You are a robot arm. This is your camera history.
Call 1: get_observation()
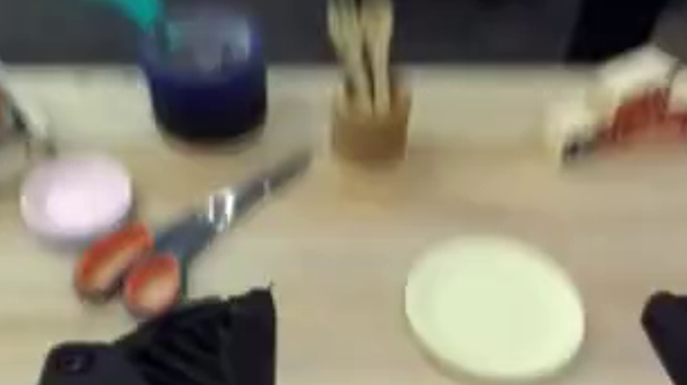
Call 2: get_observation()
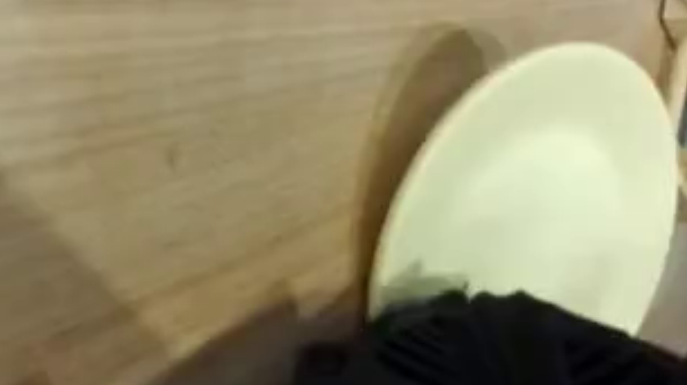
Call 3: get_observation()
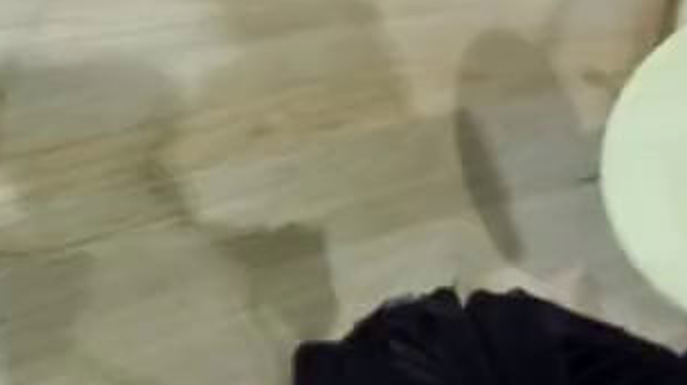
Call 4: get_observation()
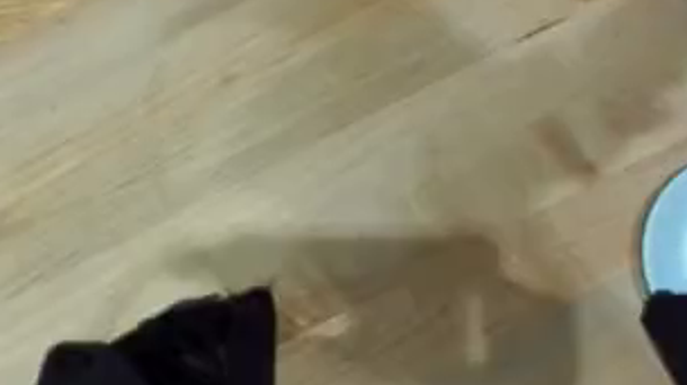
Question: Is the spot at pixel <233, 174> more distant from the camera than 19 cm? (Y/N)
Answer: Y

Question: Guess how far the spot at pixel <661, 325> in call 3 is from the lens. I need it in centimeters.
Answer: 42.7 cm

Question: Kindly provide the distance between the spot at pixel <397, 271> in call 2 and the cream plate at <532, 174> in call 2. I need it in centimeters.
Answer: 4.4 cm

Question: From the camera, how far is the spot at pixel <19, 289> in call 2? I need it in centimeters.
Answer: 11.0 cm

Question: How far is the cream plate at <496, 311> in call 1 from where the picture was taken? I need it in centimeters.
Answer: 54.7 cm

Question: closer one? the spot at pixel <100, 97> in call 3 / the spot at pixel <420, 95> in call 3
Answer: the spot at pixel <100, 97> in call 3

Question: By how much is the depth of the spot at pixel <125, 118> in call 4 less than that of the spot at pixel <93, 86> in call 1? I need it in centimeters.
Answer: 23.9 cm

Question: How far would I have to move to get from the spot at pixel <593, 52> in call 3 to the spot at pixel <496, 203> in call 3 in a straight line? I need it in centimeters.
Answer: 9.1 cm

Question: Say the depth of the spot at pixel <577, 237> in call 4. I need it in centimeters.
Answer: 46.0 cm

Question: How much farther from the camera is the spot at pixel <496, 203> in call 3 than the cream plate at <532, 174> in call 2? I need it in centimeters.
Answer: 17.7 cm

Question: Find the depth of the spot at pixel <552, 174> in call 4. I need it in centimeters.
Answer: 46.6 cm

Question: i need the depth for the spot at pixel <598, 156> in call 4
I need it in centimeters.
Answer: 46.8 cm

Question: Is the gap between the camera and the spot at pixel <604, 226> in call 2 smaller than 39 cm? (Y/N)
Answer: Y

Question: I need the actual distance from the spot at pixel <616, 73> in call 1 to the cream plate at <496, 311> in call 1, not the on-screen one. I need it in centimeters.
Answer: 22.3 cm

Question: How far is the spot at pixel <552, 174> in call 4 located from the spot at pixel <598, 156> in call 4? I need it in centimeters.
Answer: 2.7 cm

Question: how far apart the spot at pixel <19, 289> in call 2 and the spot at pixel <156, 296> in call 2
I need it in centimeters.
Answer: 2.7 cm

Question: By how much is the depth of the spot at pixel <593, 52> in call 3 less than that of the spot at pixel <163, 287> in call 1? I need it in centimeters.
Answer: 12.7 cm

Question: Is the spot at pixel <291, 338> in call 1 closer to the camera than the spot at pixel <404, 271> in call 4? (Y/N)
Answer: N

